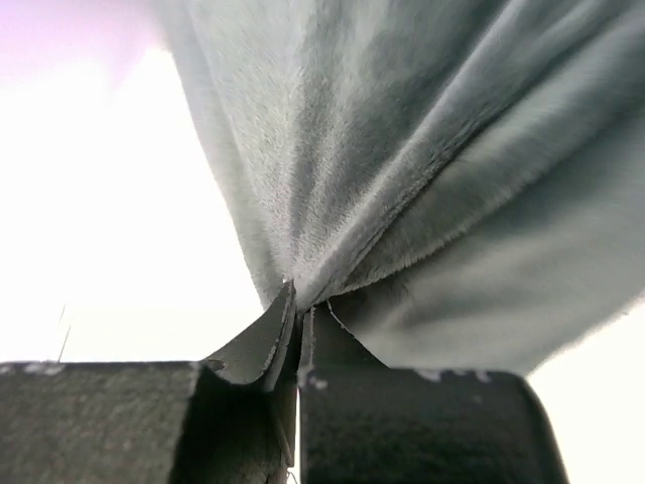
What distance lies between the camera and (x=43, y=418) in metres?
0.03

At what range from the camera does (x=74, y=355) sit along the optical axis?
54.7 cm

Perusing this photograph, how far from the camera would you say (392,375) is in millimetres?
34

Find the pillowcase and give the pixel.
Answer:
[403,182]

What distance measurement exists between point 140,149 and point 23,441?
1.751ft

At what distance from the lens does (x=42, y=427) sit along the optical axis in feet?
0.10

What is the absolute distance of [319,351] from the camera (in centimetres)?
8.4

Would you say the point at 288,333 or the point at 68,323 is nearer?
the point at 288,333

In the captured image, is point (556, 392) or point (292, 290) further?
point (556, 392)

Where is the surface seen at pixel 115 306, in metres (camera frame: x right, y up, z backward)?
(-0.272, -0.077, -0.514)

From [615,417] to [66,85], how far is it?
0.62m

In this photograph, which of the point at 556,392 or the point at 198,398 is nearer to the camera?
the point at 198,398

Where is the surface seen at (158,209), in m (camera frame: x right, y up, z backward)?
(-0.202, 0.046, -0.485)

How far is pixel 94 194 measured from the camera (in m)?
0.54

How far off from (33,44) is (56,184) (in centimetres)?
15.8

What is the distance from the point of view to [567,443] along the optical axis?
0.31m

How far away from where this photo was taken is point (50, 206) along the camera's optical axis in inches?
19.59

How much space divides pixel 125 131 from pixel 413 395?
1.888 feet
